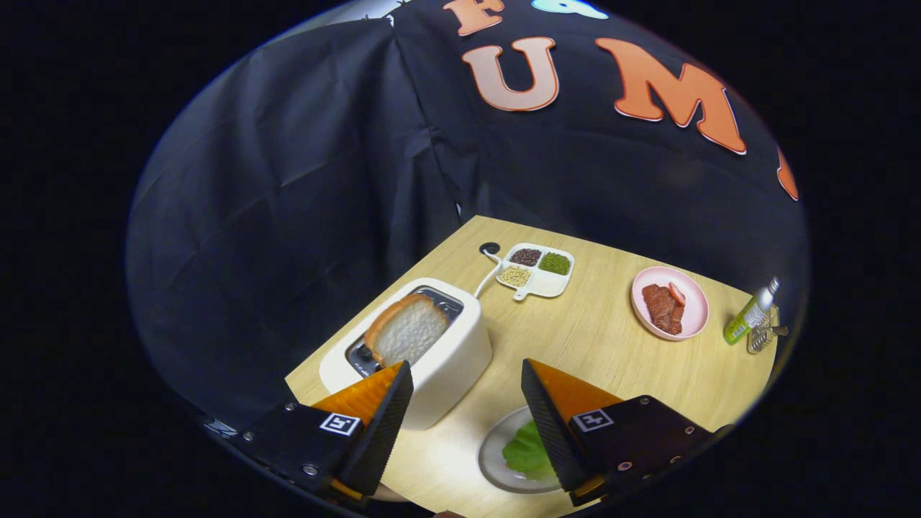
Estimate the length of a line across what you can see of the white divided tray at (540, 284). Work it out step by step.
Physical span: about 15.7 cm
Edge pixels: (501, 265), (568, 282)
Span in the image = sqrt((568 - 501)^2 + (282 - 265)^2) = 69 px
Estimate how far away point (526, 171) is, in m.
0.745
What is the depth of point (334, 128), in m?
0.574
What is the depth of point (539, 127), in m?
0.572
